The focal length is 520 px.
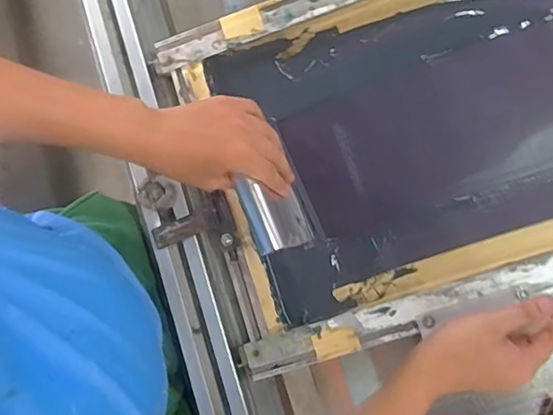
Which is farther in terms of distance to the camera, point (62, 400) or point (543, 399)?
point (543, 399)

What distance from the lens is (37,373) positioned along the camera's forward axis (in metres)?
0.300

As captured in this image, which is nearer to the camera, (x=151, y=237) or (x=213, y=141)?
(x=213, y=141)

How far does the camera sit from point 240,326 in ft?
1.902

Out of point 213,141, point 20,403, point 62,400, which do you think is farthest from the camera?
point 213,141

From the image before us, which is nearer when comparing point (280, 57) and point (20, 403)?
point (20, 403)

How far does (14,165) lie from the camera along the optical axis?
141.9 cm

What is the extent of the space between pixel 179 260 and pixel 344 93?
266 mm

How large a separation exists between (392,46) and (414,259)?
9.40 inches

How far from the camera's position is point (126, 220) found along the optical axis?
608 millimetres

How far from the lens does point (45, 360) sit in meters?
0.309

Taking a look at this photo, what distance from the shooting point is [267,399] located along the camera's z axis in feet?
1.952

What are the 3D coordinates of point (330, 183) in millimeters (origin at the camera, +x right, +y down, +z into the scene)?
(62, -29, 586)

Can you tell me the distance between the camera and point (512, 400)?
55.0 cm

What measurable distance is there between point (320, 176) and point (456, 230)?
16.1cm

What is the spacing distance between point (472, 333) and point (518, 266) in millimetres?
112

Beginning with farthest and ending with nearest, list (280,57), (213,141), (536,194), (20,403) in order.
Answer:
1. (280,57)
2. (536,194)
3. (213,141)
4. (20,403)

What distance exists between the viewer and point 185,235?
578 mm

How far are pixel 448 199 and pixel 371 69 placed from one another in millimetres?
169

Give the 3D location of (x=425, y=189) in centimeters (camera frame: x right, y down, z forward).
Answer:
(16.4, -2.1, 55.9)

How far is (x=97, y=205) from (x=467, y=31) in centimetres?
45.9

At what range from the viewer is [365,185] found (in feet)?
1.895

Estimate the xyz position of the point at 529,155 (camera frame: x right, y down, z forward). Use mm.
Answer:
(269, -56, 533)
